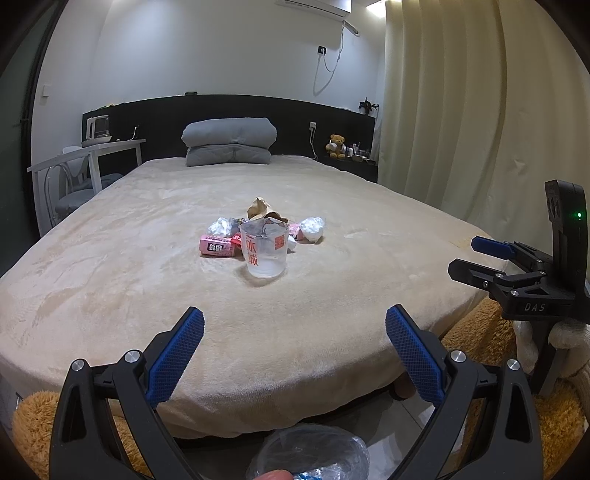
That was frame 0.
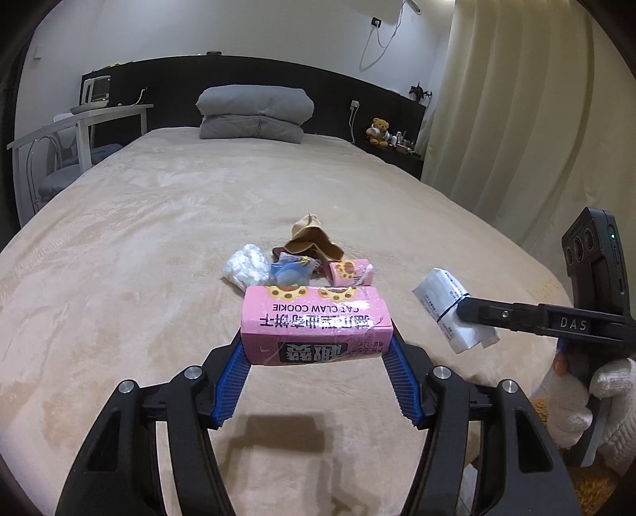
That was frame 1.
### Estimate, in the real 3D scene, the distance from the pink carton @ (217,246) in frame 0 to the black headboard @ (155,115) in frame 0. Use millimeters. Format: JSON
{"answer_mm": 1906}

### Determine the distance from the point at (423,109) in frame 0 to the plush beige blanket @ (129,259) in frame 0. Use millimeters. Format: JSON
{"answer_mm": 2176}

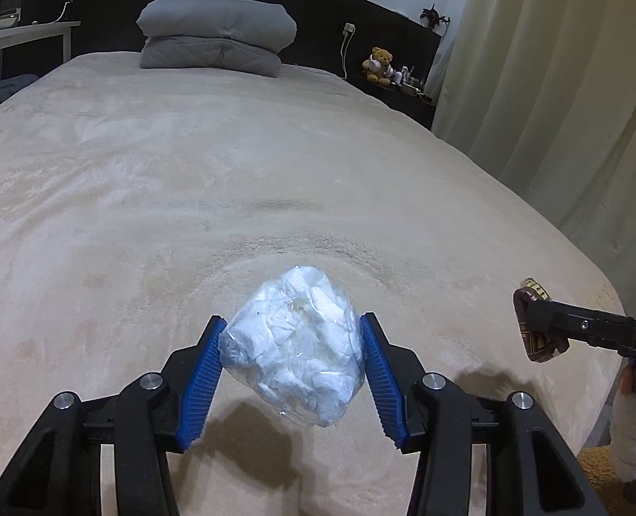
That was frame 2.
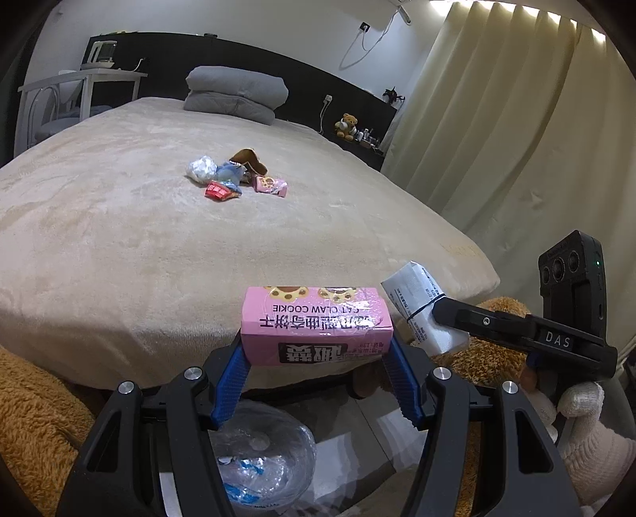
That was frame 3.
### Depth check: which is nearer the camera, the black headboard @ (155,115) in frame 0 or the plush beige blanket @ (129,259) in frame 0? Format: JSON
{"answer": "plush beige blanket"}

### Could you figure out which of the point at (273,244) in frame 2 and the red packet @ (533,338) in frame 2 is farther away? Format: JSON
{"answer": "point at (273,244) in frame 2"}

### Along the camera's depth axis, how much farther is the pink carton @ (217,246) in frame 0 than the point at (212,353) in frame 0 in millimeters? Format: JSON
{"answer_mm": 153}

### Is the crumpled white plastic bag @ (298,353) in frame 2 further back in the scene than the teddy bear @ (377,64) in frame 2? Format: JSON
{"answer": false}

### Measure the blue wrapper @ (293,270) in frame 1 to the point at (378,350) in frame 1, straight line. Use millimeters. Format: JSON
{"answer_mm": 186}

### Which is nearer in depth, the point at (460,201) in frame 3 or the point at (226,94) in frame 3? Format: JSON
{"answer": "point at (226,94) in frame 3"}

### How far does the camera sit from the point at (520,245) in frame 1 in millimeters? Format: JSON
{"answer_mm": 1044}

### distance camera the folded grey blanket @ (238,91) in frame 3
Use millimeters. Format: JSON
{"answer_mm": 1196}

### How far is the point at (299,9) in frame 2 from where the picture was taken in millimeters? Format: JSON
{"answer_mm": 1380}

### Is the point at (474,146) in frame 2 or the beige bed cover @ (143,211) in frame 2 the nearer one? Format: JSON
{"answer": "beige bed cover @ (143,211) in frame 2"}

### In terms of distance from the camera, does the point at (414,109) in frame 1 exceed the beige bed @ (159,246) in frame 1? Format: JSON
{"answer": true}

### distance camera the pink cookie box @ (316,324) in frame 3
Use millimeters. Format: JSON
{"answer_mm": 97}

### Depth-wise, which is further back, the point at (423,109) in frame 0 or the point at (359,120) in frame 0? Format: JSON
{"answer": "point at (359,120) in frame 0"}

